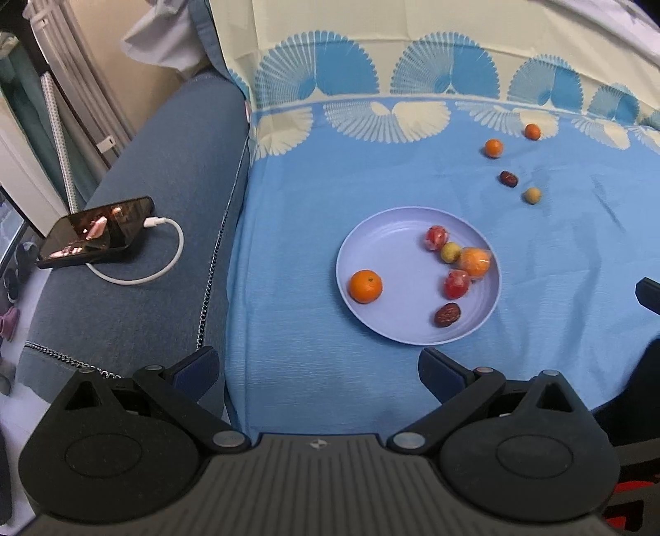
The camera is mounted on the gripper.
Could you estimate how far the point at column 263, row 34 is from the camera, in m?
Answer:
Close to 0.474 m.
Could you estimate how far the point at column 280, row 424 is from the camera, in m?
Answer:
Close to 0.285 m.
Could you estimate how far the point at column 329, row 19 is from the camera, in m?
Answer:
Close to 0.460 m.
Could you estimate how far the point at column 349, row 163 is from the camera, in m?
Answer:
Close to 0.513 m.
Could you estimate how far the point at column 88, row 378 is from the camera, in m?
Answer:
Close to 0.073 m.
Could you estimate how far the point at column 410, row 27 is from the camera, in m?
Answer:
Close to 0.463 m.
